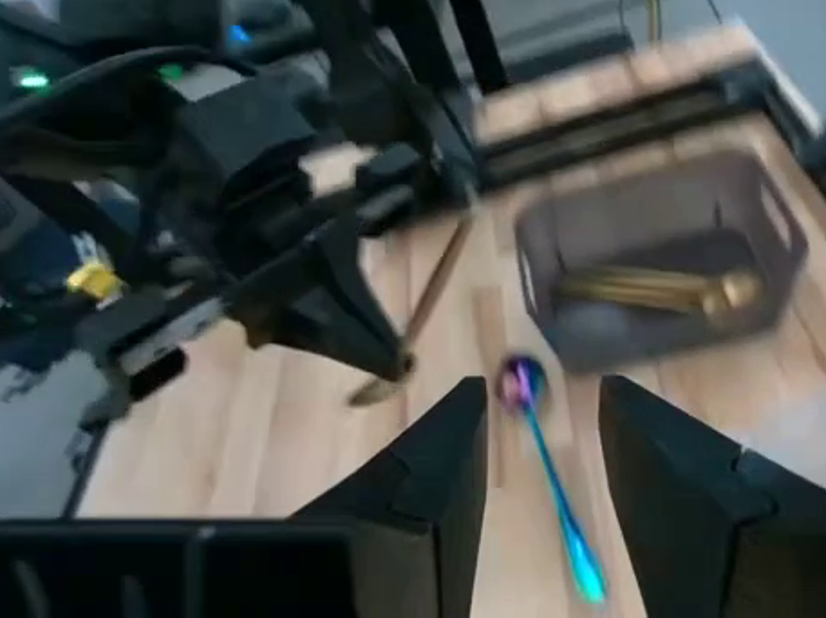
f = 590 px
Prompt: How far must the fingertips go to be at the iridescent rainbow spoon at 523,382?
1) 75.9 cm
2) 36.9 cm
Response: 2) 36.9 cm

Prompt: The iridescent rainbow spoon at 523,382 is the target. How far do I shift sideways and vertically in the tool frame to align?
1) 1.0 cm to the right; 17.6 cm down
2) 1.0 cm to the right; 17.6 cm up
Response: 1) 1.0 cm to the right; 17.6 cm down

